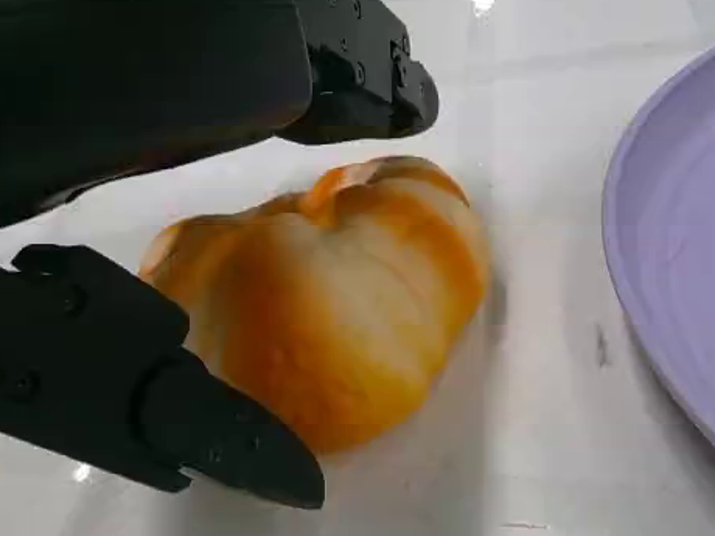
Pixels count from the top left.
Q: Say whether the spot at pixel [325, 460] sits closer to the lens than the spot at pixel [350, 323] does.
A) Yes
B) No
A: B) No
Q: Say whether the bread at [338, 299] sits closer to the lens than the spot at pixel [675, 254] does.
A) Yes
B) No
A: A) Yes
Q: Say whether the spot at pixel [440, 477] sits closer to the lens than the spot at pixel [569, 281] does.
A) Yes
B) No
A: A) Yes
